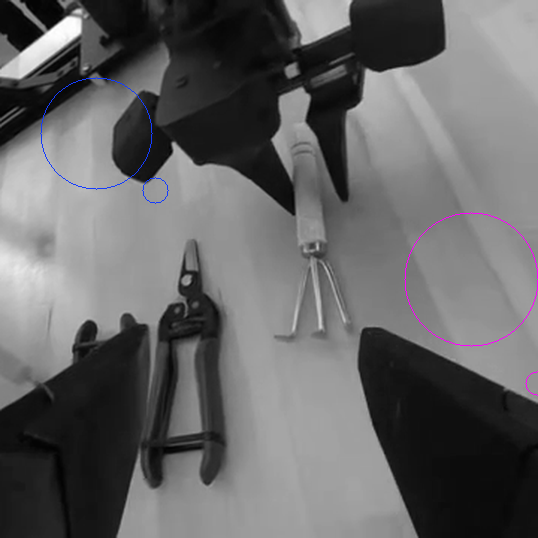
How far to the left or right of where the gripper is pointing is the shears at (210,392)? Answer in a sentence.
The arm's lateral step to align the jaws with the shears at (210,392) is 1.4 centimeters left.
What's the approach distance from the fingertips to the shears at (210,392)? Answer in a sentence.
The forward distance from the fingertips along the gripper's pointing direction to the shears at (210,392) is 14.9 centimeters.
